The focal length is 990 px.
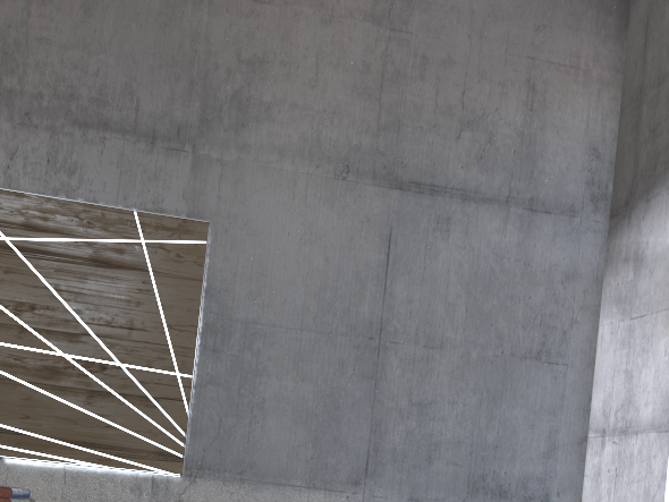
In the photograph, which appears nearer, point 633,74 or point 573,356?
point 633,74

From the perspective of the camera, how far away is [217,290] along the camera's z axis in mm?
6002

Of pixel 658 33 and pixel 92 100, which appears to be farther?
pixel 92 100

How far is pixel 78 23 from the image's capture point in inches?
242

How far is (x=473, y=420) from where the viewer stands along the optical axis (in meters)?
6.21

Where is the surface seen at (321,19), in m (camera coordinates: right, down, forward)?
(-0.08, -1.37, 6.49)

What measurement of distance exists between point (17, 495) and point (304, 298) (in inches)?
80.9

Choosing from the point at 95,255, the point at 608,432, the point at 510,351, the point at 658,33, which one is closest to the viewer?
the point at 608,432

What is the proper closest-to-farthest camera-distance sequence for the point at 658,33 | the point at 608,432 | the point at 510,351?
1. the point at 608,432
2. the point at 658,33
3. the point at 510,351

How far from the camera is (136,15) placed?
6.23 metres

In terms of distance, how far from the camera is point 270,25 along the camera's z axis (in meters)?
6.41

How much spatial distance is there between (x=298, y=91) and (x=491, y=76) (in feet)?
4.12

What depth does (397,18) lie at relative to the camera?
6.61 m

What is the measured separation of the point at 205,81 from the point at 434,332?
6.71 ft

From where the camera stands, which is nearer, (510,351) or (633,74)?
(633,74)

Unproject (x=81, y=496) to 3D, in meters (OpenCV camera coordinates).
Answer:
(-1.47, 1.40, 5.57)

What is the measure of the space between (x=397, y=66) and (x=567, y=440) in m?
2.58

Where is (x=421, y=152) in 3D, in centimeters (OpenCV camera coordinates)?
(54, -59, 647)

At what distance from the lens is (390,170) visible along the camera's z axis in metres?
6.40

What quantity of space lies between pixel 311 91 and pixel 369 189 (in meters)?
0.69

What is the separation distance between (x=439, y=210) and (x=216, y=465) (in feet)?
6.96

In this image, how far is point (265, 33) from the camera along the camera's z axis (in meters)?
6.39

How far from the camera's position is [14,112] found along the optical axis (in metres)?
5.94
